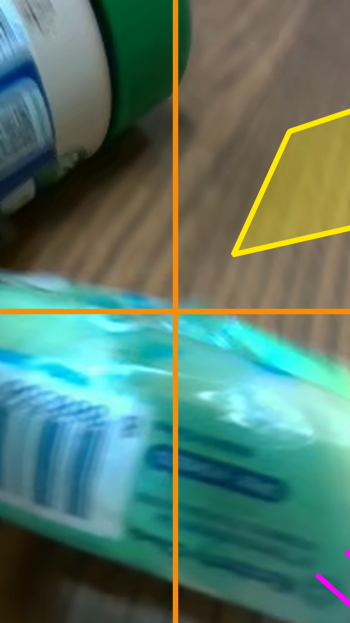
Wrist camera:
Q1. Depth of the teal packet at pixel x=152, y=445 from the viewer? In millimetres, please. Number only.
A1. 66

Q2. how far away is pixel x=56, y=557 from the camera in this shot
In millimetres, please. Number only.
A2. 99

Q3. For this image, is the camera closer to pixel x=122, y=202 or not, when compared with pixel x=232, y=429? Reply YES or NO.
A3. NO

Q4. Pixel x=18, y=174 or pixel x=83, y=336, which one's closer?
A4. pixel x=83, y=336

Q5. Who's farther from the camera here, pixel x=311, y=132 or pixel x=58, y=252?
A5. pixel x=311, y=132

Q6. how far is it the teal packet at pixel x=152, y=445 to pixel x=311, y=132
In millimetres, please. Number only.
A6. 123

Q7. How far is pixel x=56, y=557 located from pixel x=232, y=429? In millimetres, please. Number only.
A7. 56

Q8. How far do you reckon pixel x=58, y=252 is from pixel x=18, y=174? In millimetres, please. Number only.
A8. 33

